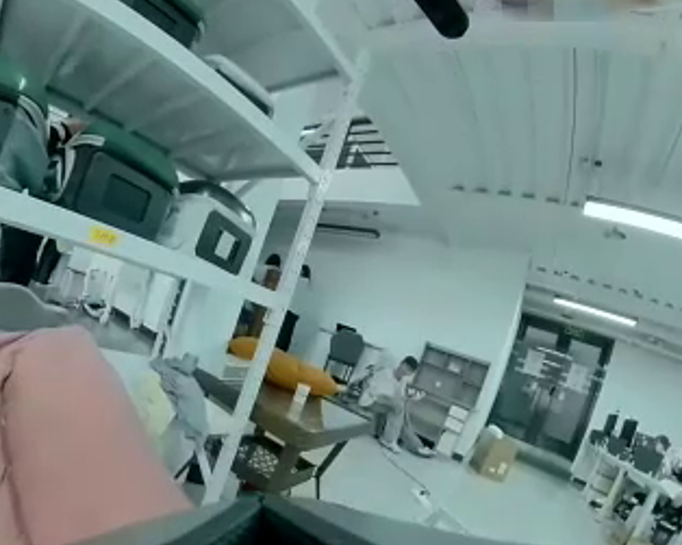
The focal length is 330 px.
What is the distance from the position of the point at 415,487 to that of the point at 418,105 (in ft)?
10.232

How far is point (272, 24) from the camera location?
0.960 metres

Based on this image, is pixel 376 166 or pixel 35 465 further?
pixel 376 166

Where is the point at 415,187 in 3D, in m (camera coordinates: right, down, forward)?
(0.763, -0.852, 3.409)

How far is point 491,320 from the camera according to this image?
4155mm

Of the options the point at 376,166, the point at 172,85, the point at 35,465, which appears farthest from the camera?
the point at 376,166

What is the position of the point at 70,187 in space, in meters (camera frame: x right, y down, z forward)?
(-0.534, -0.200, 0.525)

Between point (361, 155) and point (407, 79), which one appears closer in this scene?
point (407, 79)

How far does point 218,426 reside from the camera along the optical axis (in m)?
0.848

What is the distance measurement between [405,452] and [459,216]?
280.2cm

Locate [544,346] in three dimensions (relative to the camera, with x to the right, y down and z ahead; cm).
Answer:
(373.2, 119.9, 572.2)

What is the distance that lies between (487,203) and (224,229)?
10.785 feet

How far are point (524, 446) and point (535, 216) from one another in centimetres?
404.1

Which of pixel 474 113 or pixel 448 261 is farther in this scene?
pixel 448 261

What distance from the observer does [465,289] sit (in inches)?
171.87

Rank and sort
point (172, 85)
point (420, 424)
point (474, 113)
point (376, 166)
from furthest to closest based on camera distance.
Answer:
point (376, 166) > point (420, 424) > point (474, 113) > point (172, 85)

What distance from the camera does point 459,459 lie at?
3740 millimetres

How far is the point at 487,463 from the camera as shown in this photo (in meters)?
3.392

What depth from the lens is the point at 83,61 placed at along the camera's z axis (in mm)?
624

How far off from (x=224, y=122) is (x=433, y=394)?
3985 millimetres

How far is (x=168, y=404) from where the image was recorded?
66.8cm

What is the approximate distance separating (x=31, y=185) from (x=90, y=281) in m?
3.862

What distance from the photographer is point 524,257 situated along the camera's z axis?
4.289 meters
